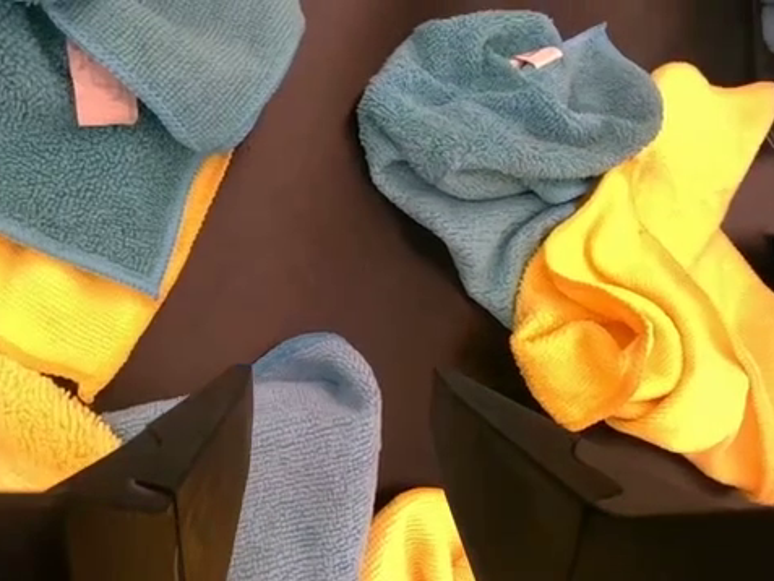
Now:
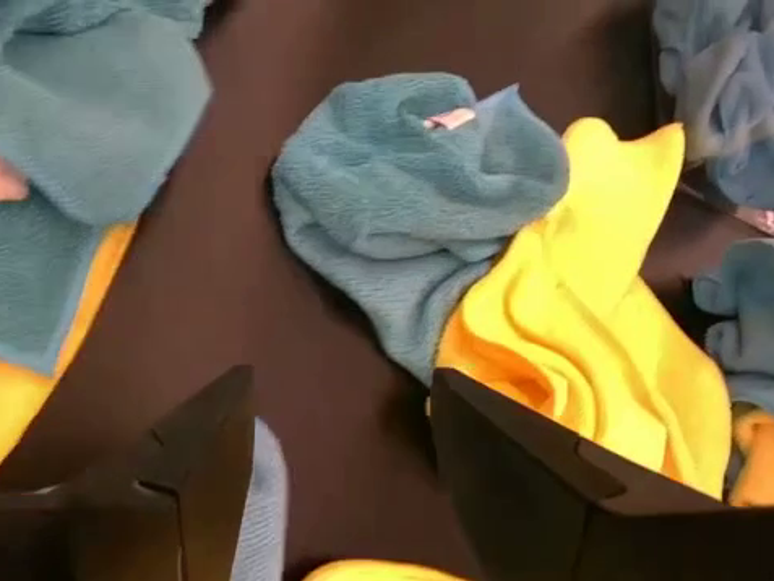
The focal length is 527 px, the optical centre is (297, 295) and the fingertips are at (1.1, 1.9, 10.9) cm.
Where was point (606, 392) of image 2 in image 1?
[692, 336]
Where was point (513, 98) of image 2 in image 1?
[600, 37]
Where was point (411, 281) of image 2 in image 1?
[494, 221]
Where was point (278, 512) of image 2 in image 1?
[375, 432]
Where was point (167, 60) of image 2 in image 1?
out of view
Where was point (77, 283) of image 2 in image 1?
[178, 208]
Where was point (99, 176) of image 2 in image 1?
[206, 101]
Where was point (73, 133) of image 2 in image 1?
[183, 57]
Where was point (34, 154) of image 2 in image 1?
[147, 78]
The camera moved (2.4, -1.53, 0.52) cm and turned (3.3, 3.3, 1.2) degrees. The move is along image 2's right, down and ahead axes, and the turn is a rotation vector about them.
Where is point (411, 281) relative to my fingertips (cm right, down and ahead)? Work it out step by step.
In image 1: (494, 221)
Lens distortion: small
Corrected for the turn = (494, 221) rotated by (-3.3, -3.3, -1.2) degrees = (458, 249)
Parallax in x = 458 - 411 = 47 px
Pixels from centre = 458 - 297 = 161 px
Depth = (focal length * move right - pixels from centre * move ahead) / parallax = (527 * 2.4 - 161 * 0.52) / 47 = (1264.8 - 83.72) / 47 = 1181.08 / 47 = 25.1 cm
Right of the camera = (x - centre x) * depth / focal length = (411 - 297) * 25.1 / 527 = 5.4 cm
Down from the camera = (y - centre y) * depth / focal length = (281 - 295) * 25.1 / 527 = -0.7 cm
From the fingertips = (right, down, depth) - fingertips = (5.4, -0.7, 25.1) - (1.1, 1.9, 10.9) = (4.3, -2.6, 14.2) cm
Between the fingers? no
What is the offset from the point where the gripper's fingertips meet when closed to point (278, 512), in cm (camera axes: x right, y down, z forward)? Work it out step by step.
In image 1: (375, 432)
Lens distortion: small
Corrected for the turn = (375, 432) rotated by (-3.3, -3.3, -1.2) degrees = (348, 462)
Parallax in x = 348 - 278 = 70 px
Pixels from centre = 348 - 297 = 51 px
Depth = (focal length * move right - pixels from centre * move ahead) / parallax = (527 * 2.4 - 51 * 0.52) / 70 = (1264.8 - 26.52) / 70 = 1238.28 / 70 = 17.7 cm
Right of the camera = (x - centre x) * depth / focal length = (278 - 297) * 17.7 / 527 = -0.6 cm
Down from the camera = (y - centre y) * depth / focal length = (512 - 295) * 17.7 / 527 = 7.3 cm
From the fingertips = (right, down, depth) - fingertips = (-0.6, 7.3, 17.7) - (1.1, 1.9, 10.9) = (-1.7, 5.4, 6.8) cm
Between the fingers? no
